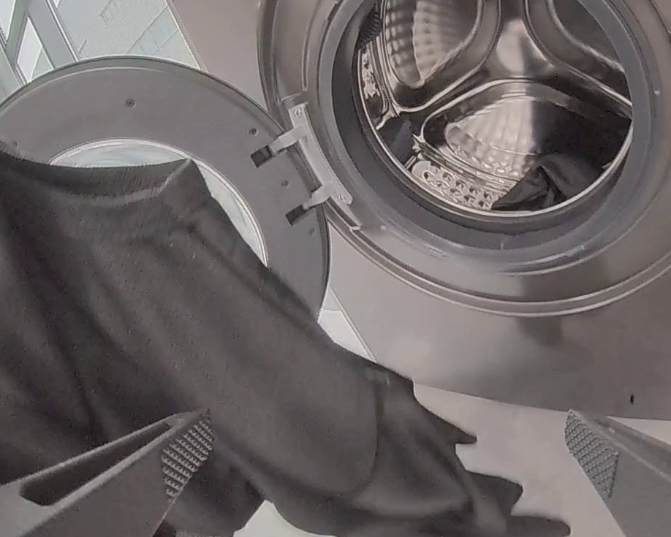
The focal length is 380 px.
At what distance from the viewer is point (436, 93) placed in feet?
1.941

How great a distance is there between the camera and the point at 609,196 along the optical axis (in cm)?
26.7

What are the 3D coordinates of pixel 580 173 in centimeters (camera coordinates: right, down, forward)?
(28.3, -10.6, 37.5)

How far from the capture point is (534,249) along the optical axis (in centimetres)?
34.9

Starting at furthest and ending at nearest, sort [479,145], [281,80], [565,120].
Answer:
[479,145] → [565,120] → [281,80]

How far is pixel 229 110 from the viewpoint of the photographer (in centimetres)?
36.6

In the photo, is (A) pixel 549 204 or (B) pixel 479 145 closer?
(A) pixel 549 204

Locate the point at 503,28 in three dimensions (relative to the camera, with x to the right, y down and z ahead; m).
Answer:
(0.235, -0.341, 0.441)

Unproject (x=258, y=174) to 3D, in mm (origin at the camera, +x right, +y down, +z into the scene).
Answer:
(-84, -100, 399)

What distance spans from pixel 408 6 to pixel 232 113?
1.181 ft

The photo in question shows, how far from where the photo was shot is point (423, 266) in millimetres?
456

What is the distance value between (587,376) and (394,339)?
0.963 feet

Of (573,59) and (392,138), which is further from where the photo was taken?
(392,138)

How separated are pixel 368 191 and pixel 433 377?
0.362m

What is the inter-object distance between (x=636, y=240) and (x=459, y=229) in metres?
0.199

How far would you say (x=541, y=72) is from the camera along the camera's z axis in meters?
0.458

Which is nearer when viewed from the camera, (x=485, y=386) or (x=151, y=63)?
(x=151, y=63)

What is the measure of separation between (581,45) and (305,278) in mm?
488

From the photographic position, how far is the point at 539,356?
1.447 ft

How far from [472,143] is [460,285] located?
1.008 feet

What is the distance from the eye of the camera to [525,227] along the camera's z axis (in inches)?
15.59

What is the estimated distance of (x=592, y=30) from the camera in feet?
1.246

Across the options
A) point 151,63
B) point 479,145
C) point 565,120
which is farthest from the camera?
point 479,145
